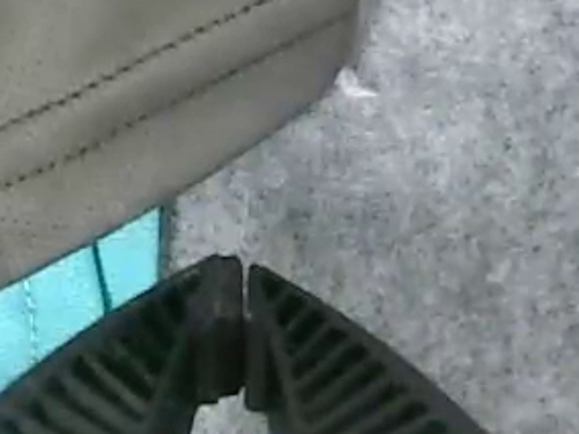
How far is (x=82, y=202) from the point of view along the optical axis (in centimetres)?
11.7

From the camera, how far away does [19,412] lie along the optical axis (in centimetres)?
9.7

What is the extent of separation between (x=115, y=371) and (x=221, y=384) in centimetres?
2.0

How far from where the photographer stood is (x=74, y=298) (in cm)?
13.7

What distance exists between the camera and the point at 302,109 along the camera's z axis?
13.6 centimetres

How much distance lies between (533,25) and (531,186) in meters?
0.025

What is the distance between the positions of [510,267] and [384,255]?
1.9 cm

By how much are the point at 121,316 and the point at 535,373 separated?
0.062m

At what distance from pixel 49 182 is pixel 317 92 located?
0.043 m

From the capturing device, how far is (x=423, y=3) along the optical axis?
13.9 cm

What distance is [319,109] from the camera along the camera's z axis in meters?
0.141

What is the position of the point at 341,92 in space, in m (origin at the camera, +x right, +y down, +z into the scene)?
(0.008, -0.019, 0.141)

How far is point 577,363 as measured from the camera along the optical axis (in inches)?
5.38

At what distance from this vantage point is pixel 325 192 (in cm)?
14.0

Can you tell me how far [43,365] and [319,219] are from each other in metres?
0.051

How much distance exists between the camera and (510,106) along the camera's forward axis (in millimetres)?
138

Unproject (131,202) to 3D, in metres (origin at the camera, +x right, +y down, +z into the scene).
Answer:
(-0.021, -0.002, 0.121)

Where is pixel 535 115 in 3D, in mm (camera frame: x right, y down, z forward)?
(37, -15, 138)
